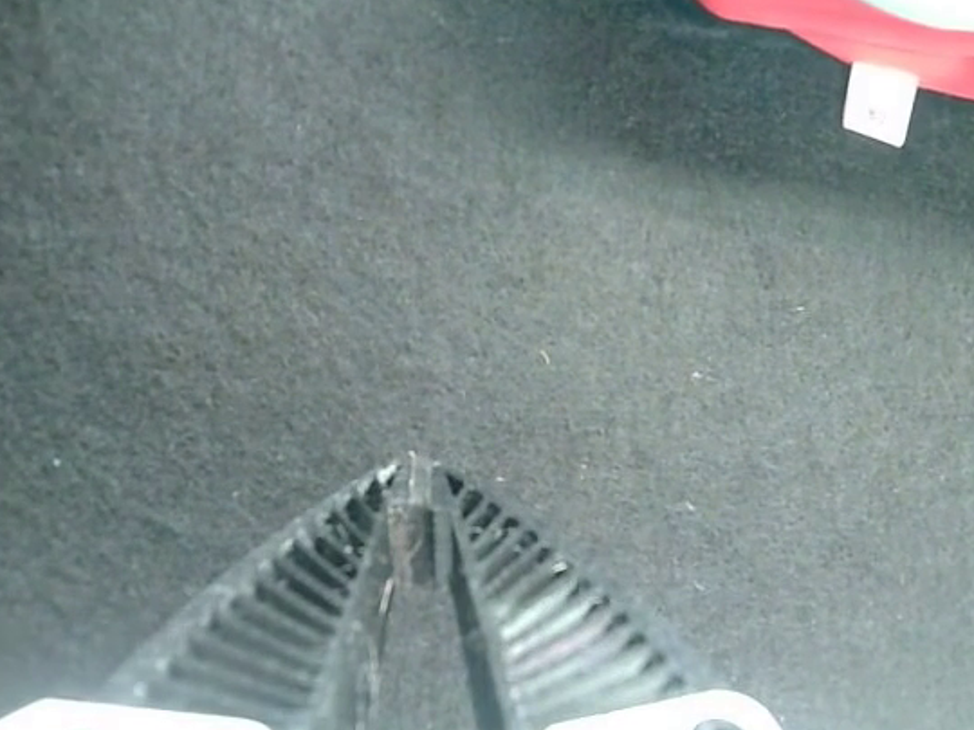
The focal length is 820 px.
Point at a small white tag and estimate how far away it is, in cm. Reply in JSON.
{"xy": [881, 92], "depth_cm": 18.0}
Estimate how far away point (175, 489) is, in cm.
13.9
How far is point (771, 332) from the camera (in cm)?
16.7
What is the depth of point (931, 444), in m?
0.170
